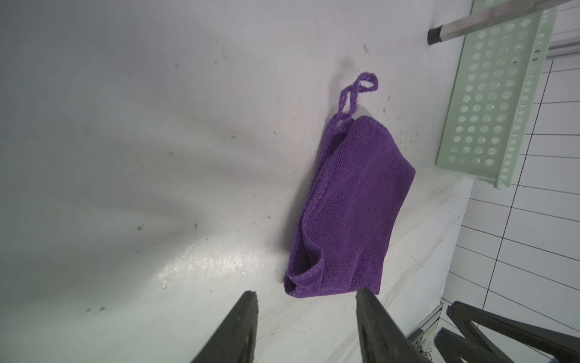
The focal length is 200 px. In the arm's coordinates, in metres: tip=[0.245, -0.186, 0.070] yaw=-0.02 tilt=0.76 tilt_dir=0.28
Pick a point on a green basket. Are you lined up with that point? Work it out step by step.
Green basket: at (504, 52)
Going straight down, the gripper lands at: (241, 246)
Gap right in the image ≈ 0.368 m
Gap up in the image ≈ 0.161 m
Image right, in the arm's axes = (cos(yaw), sin(yaw)) = (cos(-0.02), sin(-0.02)) = (1.000, -0.020)
Image up, in the arm's axes = (-sin(yaw), cos(yaw)) = (0.020, 1.000)
Move = gap right * image right + gap up * image up = 0.368 * (1.000, -0.020) + 0.161 * (0.020, 1.000) = (0.371, 0.154) m
Goal = tip + move = (0.245, -0.186) + (0.371, 0.154) = (0.616, -0.032) m
Length of the move = sqrt(0.371^2 + 0.154^2) = 0.402 m
Lined up (within 0.02 m)? 0.402 >= 0.02, so no
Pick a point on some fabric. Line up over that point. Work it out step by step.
Fabric: at (363, 179)
Going straight down, the gripper lands at: (241, 246)
Gap right in the image ≈ 0.124 m
Gap up in the image ≈ 0.023 m
Image right, in the arm's axes = (cos(yaw), sin(yaw)) = (cos(-0.02), sin(-0.02)) = (1.000, -0.020)
Image up, in the arm's axes = (-sin(yaw), cos(yaw)) = (0.020, 1.000)
Move = gap right * image right + gap up * image up = 0.124 * (1.000, -0.020) + 0.023 * (0.020, 1.000) = (0.124, 0.021) m
Goal = tip + move = (0.245, -0.186) + (0.124, 0.021) = (0.369, -0.165) m
Length of the move = sqrt(0.124^2 + 0.021^2) = 0.126 m
Lined up to begin with (within 0.02 m)? 0.126 >= 0.02, so no
